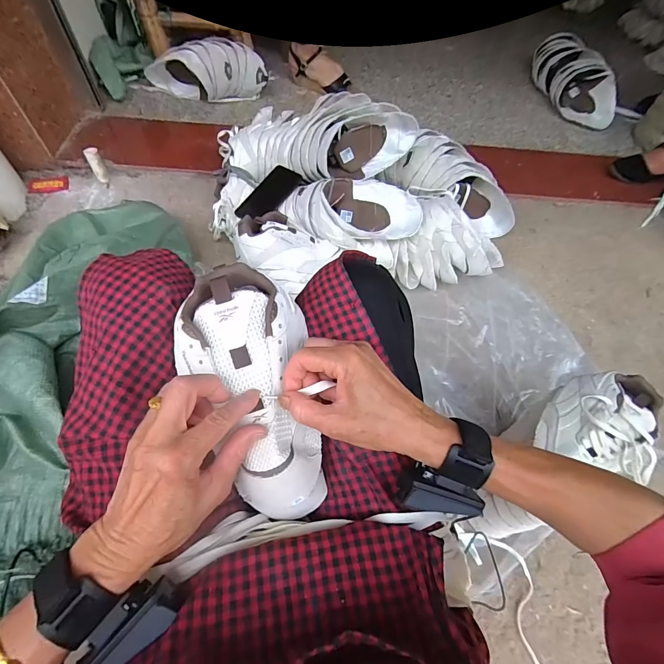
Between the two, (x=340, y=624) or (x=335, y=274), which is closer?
(x=340, y=624)

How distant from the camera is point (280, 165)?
83.5cm

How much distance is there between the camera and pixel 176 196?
0.928 m

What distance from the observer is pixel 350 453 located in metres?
0.336

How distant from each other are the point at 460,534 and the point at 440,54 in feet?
4.901

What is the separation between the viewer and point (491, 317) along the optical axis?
828 mm

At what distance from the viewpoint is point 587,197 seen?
987 mm

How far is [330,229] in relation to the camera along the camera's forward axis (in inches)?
29.57

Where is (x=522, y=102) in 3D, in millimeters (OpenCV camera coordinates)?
(635, -766, 1212)

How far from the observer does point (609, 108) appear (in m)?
1.107

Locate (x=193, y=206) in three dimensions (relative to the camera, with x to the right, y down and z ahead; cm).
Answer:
(-35.0, -31.8, 92.0)

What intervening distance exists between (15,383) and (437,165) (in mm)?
866

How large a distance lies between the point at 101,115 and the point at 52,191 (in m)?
0.268

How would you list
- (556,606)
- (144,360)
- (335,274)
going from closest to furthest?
(144,360), (335,274), (556,606)

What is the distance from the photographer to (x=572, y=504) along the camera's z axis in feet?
0.889

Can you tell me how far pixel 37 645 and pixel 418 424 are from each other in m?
0.282

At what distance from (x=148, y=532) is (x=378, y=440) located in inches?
6.91

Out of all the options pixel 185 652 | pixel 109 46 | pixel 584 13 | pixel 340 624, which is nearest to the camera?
pixel 185 652

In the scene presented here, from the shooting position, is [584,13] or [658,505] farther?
[584,13]

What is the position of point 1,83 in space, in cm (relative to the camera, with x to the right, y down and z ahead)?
(-70.8, -53.3, 77.9)

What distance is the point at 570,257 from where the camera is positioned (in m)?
0.916

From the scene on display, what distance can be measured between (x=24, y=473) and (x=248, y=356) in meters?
0.344

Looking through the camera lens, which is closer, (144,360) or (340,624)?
(340,624)
